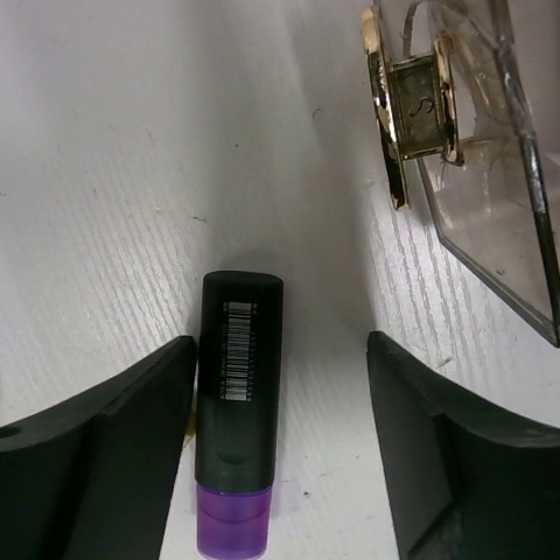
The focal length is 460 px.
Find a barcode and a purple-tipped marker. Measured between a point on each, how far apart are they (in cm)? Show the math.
Barcode: at (237, 350), depth ≈ 13.7 cm
Purple-tipped marker: at (242, 302), depth ≈ 13.4 cm
Difference across the image ≈ 1.5 cm
Depth difference = 13.7 − 13.4 = 0.3 cm
Distance = √(difference across the image² + depth difference²) = √(1.5² + 0.3²) = 1.5 cm
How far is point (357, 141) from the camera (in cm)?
12.9
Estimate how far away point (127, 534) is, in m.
0.087
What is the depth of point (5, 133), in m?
0.127
